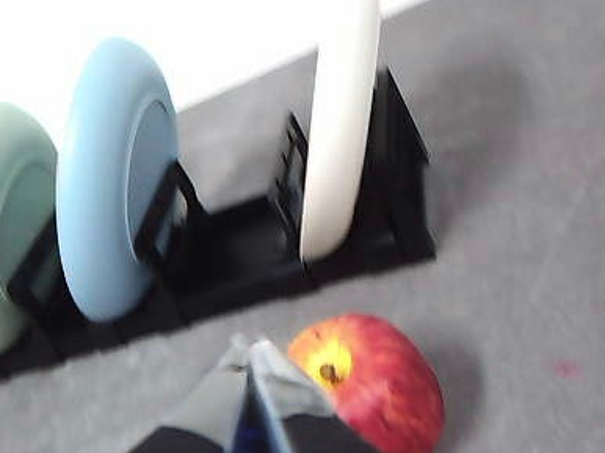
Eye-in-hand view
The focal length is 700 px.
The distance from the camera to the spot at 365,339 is 0.308 m.
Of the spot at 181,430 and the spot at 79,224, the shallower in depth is the spot at 181,430.
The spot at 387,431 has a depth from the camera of 0.291 m.
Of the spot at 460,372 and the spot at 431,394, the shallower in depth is the spot at 431,394.
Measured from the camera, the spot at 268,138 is 0.664 m away.
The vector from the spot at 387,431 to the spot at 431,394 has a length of 0.029 m.
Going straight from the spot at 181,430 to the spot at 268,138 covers 0.580 m.
